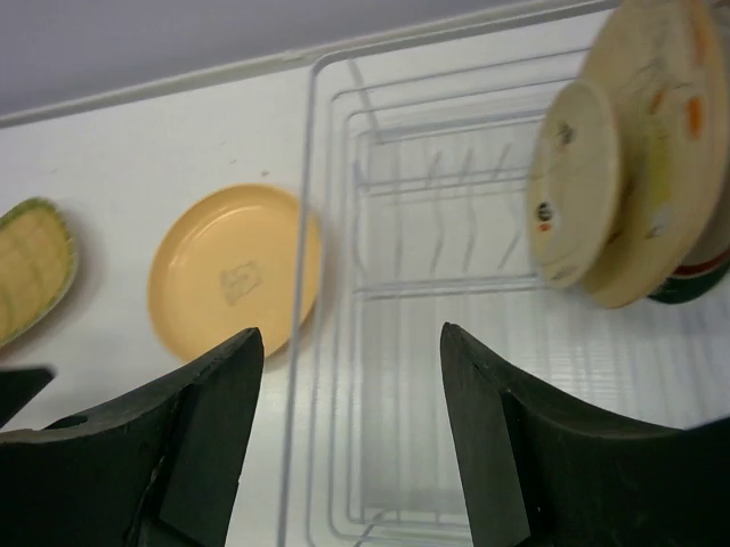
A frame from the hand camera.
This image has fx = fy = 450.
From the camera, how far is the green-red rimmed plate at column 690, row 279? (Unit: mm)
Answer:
~248mm
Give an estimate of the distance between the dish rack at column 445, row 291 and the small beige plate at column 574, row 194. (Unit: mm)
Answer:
~142mm
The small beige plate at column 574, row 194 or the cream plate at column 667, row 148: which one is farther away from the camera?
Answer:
the small beige plate
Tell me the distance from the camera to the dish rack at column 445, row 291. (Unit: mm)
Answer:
~413mm
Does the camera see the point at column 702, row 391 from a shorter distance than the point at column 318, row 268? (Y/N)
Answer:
Y
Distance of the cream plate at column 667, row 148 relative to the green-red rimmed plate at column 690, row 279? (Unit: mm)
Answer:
~80mm
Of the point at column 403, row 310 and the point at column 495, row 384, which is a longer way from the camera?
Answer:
the point at column 403, row 310
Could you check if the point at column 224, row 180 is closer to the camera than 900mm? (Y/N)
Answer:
Y
